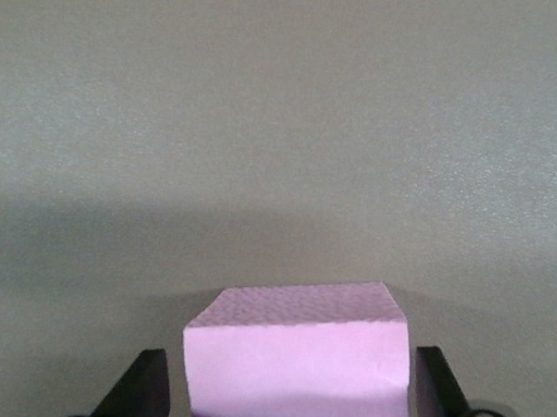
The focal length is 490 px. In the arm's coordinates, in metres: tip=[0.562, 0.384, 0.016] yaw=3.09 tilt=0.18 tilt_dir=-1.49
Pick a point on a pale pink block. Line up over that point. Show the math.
Pale pink block: at (294, 363)
Spot straight below the gripper: (292, 360)
Error right in the picture: about 0.004 m
Error up in the picture: about 0.012 m
Picture right, in the arm's axes = (cos(yaw), sin(yaw)) = (cos(3.09), sin(3.09)) = (-0.999, 0.052)
Picture up, in the arm's axes = (-sin(yaw), cos(yaw)) = (-0.052, -0.999)
Move = error right * picture right + error up * picture up = 0.004 * (-0.999, 0.052) + 0.012 * (-0.052, -0.999) = (-0.005, -0.012) m
Target = tip + move = (0.562, 0.384) + (-0.005, -0.012) = (0.557, 0.372) m
Distance to move = sqrt((-0.005)^2 + (-0.012)^2) = 0.013 m
Lined up before the move (within 0.02 m)? 0.013 < 0.02, so yes
